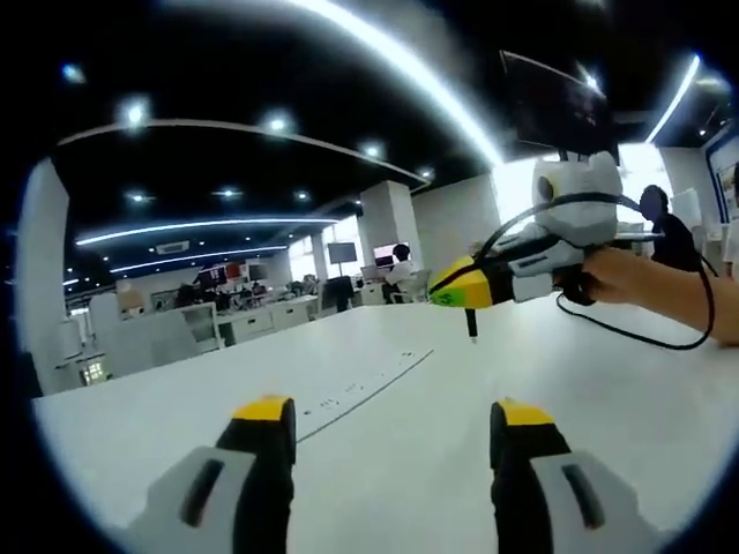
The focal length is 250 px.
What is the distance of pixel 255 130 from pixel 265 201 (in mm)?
2535

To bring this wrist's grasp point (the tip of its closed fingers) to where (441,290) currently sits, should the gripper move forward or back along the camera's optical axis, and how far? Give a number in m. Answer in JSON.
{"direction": "forward", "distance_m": 0.067}

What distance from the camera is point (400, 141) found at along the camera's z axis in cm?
319.8

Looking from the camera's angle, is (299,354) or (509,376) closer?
(509,376)

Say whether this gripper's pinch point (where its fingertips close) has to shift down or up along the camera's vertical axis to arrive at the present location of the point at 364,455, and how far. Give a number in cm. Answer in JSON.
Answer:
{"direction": "down", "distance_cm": 8.9}

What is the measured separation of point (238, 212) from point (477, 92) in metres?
4.725

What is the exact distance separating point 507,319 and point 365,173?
171.12 inches

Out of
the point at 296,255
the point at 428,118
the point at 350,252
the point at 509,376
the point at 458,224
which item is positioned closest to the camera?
the point at 509,376

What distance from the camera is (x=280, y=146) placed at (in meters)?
2.745

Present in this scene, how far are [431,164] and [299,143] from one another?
2395mm

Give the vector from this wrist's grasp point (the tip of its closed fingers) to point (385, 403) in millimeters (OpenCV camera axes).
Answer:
(1, 81, 125)

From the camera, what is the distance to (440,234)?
5341mm

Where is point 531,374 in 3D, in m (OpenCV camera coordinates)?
(0.169, 0.104, 0.233)

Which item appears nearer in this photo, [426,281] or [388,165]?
[426,281]

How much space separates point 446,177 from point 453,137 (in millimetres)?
1539

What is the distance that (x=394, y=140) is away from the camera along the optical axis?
10.284 feet

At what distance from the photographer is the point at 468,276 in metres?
0.187

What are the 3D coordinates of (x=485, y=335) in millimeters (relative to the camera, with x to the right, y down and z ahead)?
(179, 91, 407)

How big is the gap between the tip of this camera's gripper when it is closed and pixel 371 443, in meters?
0.105

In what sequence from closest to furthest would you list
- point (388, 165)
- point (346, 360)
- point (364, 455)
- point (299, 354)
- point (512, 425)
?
point (512, 425)
point (364, 455)
point (346, 360)
point (299, 354)
point (388, 165)

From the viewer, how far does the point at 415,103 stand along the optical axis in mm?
2322

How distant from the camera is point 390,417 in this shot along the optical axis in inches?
8.61

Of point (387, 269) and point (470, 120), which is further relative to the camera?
point (387, 269)

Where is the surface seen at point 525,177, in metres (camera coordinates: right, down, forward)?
(2.622, -2.022, 3.708)

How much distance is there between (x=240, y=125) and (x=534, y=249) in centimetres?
273.3

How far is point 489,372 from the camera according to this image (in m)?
0.270

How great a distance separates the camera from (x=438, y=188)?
5183mm
